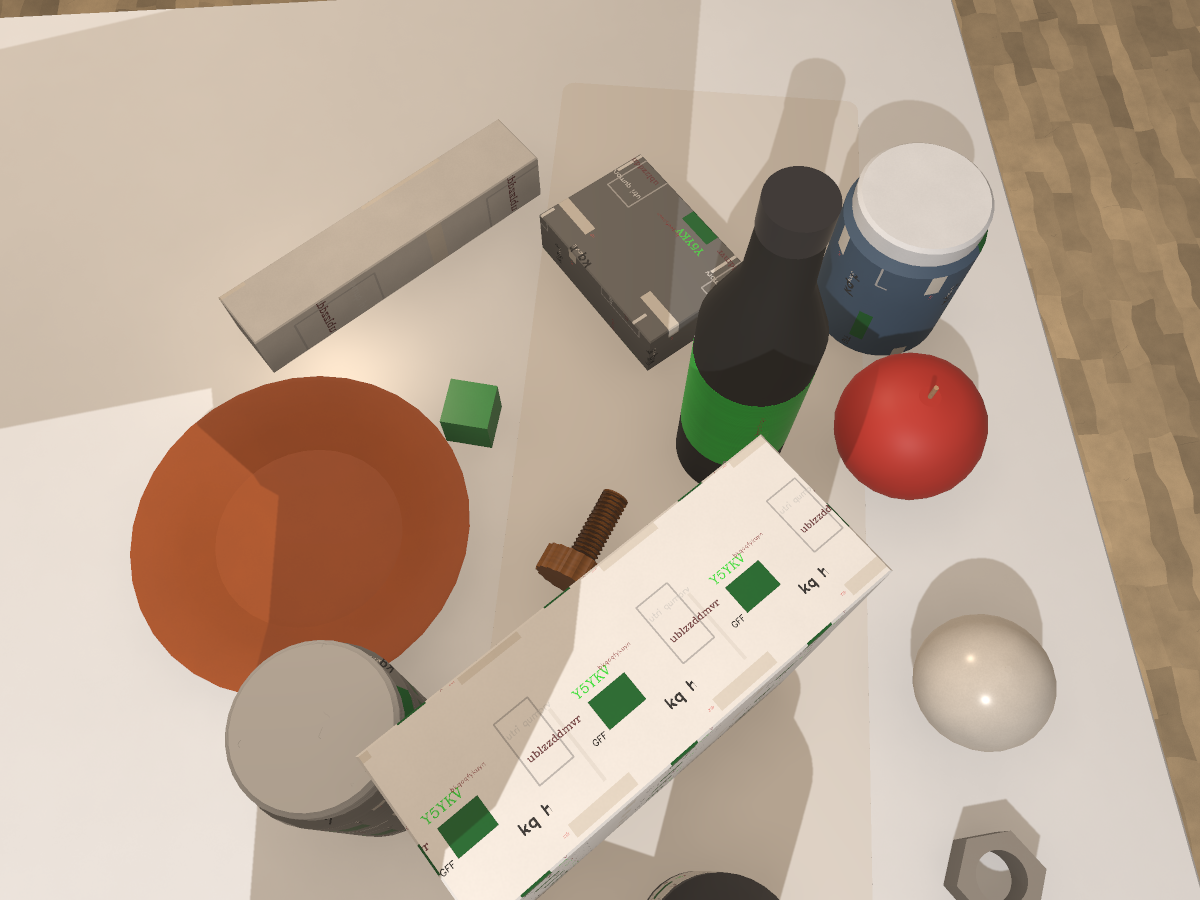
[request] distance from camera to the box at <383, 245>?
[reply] approx. 23.1 inches
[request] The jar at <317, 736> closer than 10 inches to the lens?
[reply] nope
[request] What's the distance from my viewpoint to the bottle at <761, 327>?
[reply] approx. 16.3 inches
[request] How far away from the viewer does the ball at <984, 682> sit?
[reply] approx. 18.1 inches
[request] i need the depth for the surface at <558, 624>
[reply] approx. 12.3 inches
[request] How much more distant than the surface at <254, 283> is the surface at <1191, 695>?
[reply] approx. 22.7 inches
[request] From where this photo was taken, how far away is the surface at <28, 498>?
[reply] approx. 22.2 inches
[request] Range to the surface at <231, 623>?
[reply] approx. 20.8 inches
